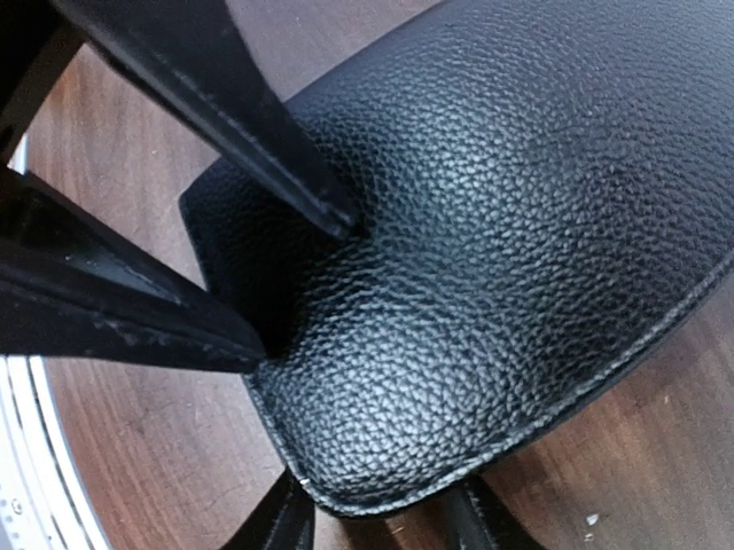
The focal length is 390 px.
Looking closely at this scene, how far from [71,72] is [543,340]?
0.949 feet

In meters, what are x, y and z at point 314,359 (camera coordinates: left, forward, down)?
(0.011, 0.074, 0.017)

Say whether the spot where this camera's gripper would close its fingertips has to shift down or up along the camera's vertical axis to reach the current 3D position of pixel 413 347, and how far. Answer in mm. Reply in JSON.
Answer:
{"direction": "up", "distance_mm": 41}

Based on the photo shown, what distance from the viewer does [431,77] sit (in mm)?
77

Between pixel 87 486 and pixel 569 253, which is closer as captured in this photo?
pixel 569 253

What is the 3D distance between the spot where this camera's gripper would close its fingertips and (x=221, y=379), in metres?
0.058

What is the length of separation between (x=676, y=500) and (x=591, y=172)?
0.099 metres

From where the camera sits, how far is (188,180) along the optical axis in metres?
0.130

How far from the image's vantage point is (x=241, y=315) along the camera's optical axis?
8.1cm

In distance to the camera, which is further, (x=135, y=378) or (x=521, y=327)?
(x=135, y=378)

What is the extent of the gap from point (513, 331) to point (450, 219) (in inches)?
0.93

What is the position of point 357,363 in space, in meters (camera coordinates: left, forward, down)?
(0.003, 0.071, 0.017)

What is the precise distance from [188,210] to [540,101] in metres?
0.090

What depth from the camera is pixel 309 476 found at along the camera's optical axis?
0.230ft

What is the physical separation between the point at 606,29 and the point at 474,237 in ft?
0.199

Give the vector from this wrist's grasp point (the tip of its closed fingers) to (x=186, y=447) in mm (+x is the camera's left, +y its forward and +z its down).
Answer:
(66, 22, 5)

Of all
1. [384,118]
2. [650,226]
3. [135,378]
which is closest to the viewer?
[650,226]

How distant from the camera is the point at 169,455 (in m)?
0.115

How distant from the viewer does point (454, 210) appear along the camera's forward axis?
0.233 feet

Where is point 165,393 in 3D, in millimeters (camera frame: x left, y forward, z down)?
(73, 119, 42)

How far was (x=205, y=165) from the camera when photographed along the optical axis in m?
0.128

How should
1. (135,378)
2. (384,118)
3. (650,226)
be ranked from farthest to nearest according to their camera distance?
(135,378) → (384,118) → (650,226)

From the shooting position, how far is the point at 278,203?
0.279 feet

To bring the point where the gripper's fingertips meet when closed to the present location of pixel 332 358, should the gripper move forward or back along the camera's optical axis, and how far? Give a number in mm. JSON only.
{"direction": "back", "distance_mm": 19}

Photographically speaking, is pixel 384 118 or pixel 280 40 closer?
pixel 384 118

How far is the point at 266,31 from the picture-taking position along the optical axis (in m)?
0.135

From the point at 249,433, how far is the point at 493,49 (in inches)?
4.86
